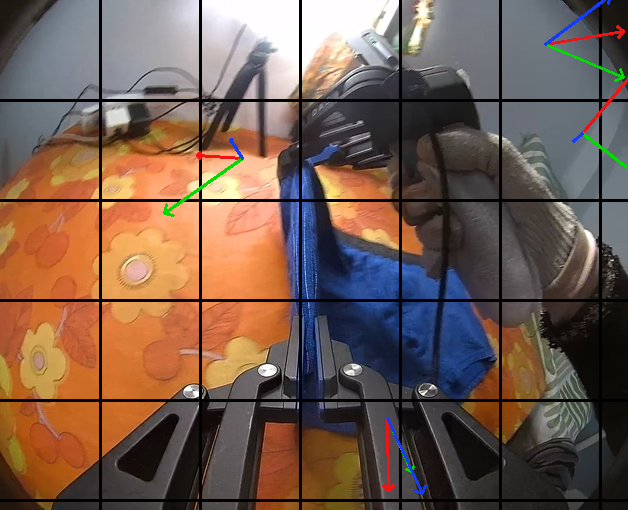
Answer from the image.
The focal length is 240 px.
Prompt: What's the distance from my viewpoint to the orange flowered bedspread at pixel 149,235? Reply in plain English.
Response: Close to 210mm.

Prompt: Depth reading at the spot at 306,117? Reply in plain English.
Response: The spot at 306,117 sits about 156mm away.

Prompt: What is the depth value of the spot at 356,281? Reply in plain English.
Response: 265mm from the camera.

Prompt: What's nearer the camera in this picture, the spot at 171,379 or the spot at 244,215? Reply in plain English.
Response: The spot at 171,379 is closer.

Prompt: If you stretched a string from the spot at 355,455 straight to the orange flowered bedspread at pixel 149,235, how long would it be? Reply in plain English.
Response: Just about 283mm.

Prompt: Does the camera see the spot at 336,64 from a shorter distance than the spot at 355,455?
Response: No.

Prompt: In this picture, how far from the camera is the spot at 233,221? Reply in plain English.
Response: Somewhere near 265mm.

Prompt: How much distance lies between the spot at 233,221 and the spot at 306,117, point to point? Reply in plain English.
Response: Around 151mm, point to point.

